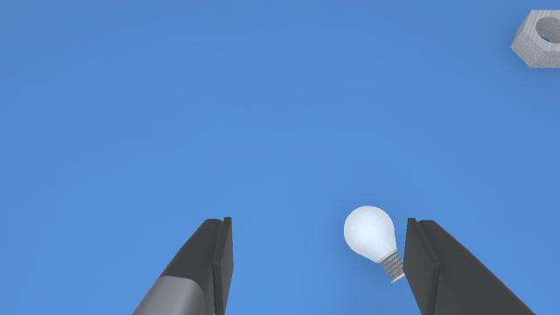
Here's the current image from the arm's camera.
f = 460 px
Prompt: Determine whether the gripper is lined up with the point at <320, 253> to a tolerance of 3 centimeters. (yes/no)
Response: No.

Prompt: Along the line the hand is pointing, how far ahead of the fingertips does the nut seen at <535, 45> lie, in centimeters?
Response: About 16.5 centimeters along the axis.

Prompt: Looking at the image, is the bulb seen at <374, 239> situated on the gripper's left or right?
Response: Should be right.

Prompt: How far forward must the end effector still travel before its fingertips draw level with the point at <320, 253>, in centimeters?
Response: Approx. 8.6 centimeters.

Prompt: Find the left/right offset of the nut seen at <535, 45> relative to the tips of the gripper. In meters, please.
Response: 0.141 meters to the right or so.

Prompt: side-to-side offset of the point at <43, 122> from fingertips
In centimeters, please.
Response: For the point at <43, 122>: 15.2 centimeters to the left.

